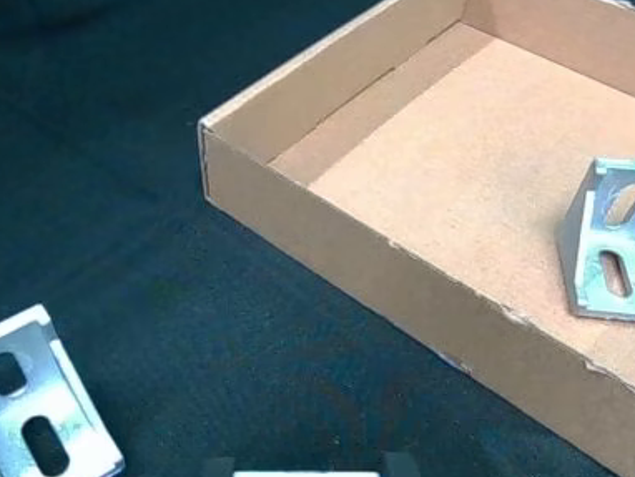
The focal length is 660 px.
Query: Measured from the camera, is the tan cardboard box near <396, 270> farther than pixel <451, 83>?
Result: no
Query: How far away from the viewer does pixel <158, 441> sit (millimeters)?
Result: 198 millimeters
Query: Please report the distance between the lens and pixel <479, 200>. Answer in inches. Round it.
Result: 11 inches
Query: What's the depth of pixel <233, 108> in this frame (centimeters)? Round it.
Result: 25 centimeters
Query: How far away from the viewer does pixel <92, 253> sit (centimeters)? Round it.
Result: 24 centimeters
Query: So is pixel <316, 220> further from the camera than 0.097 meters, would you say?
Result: yes
